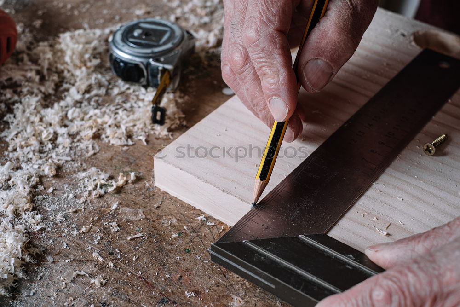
How wide is the tape measure @ (151,56), for grasping purposes? Roughly is fine. Around 69 mm.
Let me know the depth of the tape measure @ (151,56). Roughly is fine. Around 510 mm.
